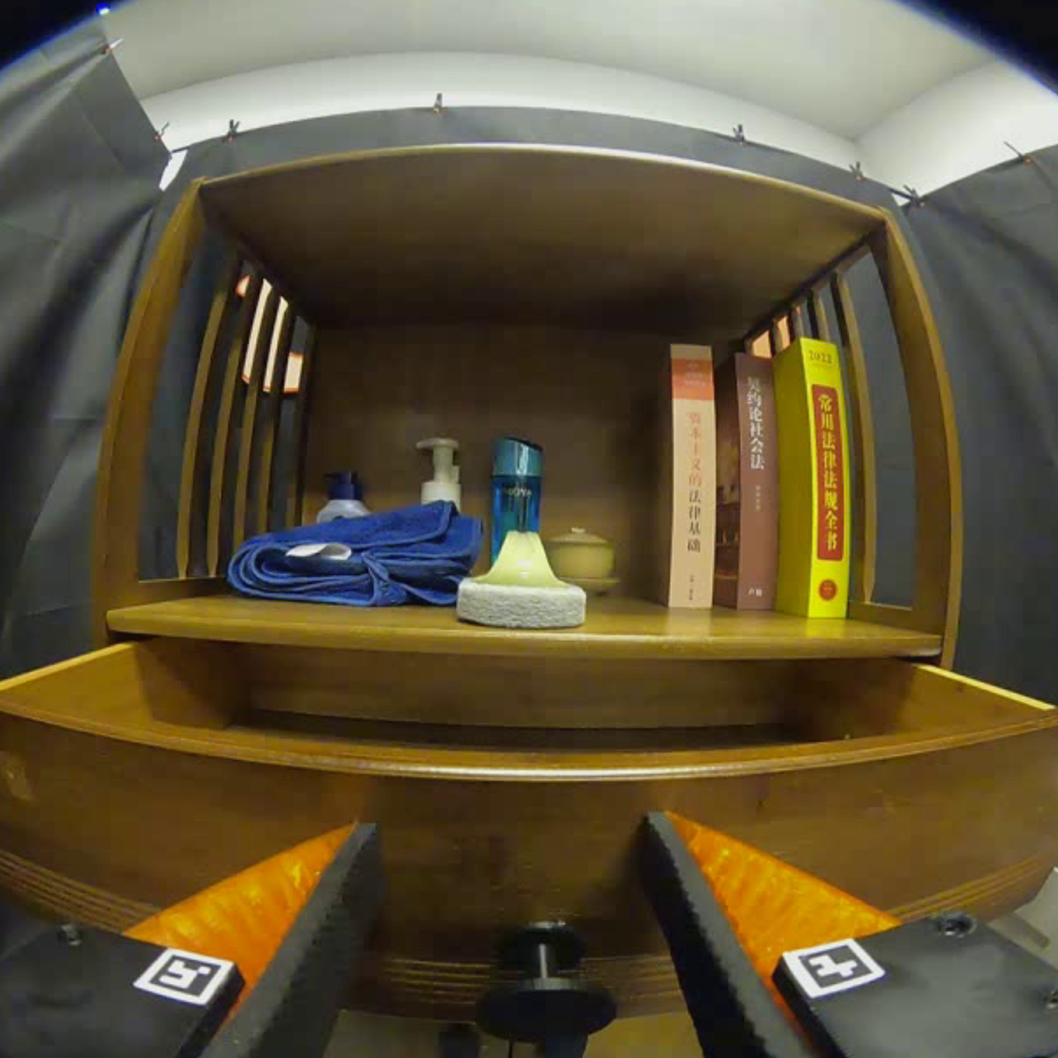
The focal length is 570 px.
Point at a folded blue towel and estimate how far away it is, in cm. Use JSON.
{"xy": [362, 557], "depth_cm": 41.1}
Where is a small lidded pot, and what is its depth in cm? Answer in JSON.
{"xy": [579, 557], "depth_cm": 59.4}
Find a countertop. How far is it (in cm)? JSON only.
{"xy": [771, 634], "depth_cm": 33.2}
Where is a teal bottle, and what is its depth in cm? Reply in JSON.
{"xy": [516, 486], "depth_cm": 61.2}
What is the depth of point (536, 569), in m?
0.347
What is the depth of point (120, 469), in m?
0.314
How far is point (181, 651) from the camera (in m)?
0.383
